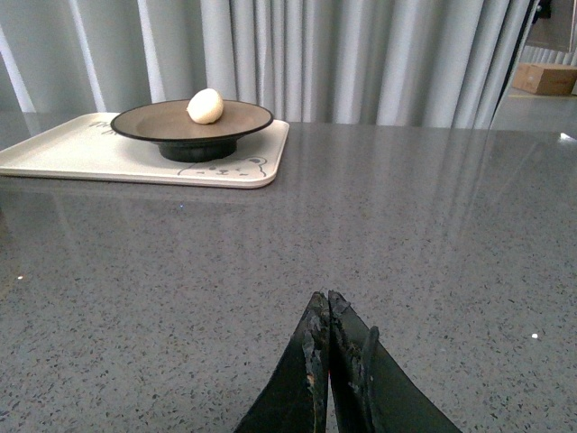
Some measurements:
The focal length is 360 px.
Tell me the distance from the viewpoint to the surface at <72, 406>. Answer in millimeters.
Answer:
About 195 millimeters.
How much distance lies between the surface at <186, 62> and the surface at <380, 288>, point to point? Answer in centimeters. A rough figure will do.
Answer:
My estimate is 60 centimeters.
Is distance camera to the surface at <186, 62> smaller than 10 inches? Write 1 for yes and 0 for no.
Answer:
0
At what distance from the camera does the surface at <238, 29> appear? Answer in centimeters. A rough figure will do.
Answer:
About 62 centimeters from the camera.
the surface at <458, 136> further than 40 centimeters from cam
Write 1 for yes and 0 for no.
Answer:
1
